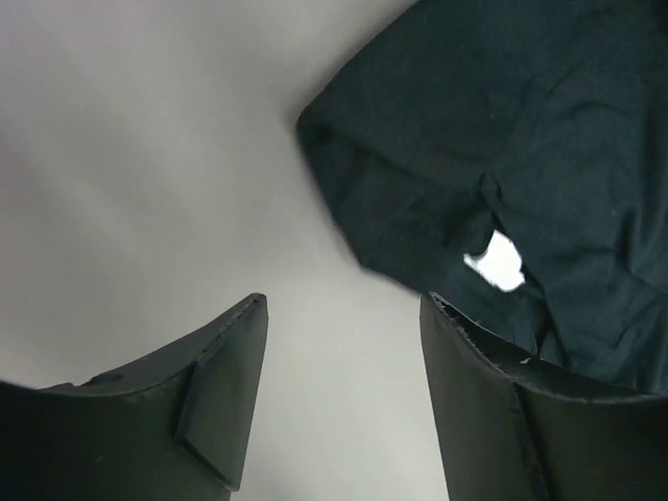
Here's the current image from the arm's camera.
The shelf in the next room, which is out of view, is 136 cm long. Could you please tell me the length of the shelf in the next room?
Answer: 136 cm.
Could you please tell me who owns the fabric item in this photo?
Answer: I'm sorry, but the photo doesn't show who owns it.
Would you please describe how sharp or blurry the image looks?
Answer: Somewhat soft and blurry.
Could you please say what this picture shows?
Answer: A dark piece of fabric with a small white patch lies on a pale grey surface, with two dark gripper fingers reaching in from the bottom of the view.
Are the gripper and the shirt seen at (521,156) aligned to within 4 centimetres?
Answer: No.
